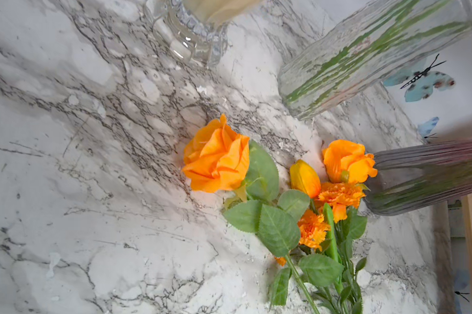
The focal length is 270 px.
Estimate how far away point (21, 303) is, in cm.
16.0
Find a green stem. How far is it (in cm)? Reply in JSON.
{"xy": [301, 285], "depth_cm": 29.1}
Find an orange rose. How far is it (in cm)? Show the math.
Position in the image: (217, 154)
Edge pixels: (191, 188), (240, 135)
Span in pixels = sqrt((240 - 191)^2 + (188 - 135)^2) = 72 px
Real span: about 5.9 cm
Depth = focal length * real span / span in pixels = 270 * 5.9 / 72 = 22.1 cm
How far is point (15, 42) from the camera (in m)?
0.179
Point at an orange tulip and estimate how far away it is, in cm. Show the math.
Position in the image: (303, 176)
Edge pixels: (290, 168), (319, 192)
Span in pixels = sqrt((319 - 290)^2 + (192 - 168)^2) = 38 px
Real span: about 4.3 cm
Depth = focal length * real span / span in pixels = 270 * 4.3 / 38 = 30.6 cm
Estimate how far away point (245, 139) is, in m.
0.224
